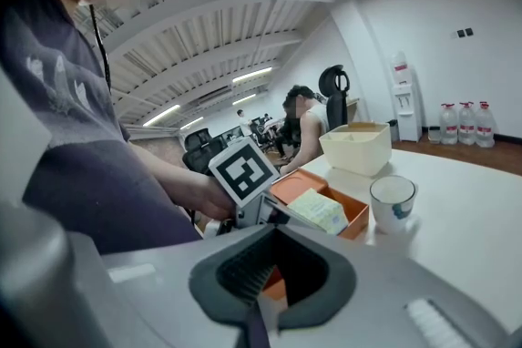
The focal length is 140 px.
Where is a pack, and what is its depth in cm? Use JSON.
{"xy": [318, 208], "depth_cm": 21.2}
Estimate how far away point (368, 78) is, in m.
2.08
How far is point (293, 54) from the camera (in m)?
3.56
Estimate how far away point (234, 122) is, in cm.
500.3
